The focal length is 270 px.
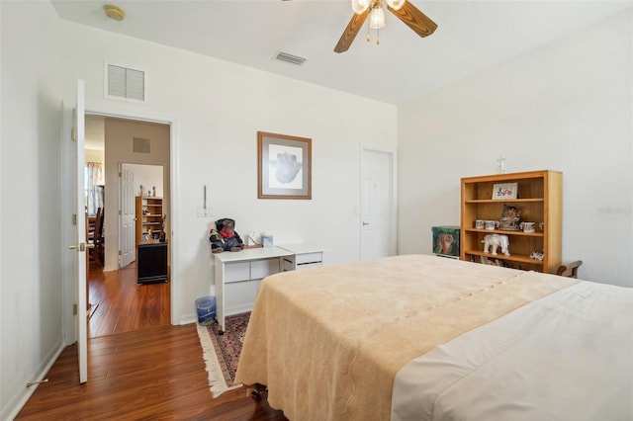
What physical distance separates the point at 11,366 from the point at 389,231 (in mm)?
4004

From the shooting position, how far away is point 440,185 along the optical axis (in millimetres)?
3607

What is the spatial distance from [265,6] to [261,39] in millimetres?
432

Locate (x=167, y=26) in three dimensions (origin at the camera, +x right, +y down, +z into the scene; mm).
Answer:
(-1315, -1629, 2354)

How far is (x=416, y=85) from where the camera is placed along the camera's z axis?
351 centimetres

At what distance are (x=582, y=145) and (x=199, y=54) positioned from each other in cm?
380

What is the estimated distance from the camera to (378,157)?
4.17 m

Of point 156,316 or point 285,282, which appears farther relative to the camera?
point 156,316

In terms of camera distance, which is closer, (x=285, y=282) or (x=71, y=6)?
(x=285, y=282)

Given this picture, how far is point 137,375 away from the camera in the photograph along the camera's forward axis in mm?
1860

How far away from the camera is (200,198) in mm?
2807

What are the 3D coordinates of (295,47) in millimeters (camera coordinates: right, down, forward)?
(-214, -1637, 2682)

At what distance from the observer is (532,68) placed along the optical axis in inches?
107

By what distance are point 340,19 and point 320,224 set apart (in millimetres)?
2241

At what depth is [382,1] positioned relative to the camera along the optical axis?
189 cm

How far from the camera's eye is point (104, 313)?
2914mm

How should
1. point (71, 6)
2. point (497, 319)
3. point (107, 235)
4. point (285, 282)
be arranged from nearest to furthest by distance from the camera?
point (497, 319)
point (285, 282)
point (71, 6)
point (107, 235)

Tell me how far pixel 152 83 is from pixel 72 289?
2011mm

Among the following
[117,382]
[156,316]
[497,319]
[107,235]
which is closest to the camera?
[497,319]

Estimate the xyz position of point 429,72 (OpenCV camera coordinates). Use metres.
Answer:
(1.35, -1.64, 3.17)

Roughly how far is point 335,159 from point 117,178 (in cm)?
391

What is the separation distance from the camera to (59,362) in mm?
2020
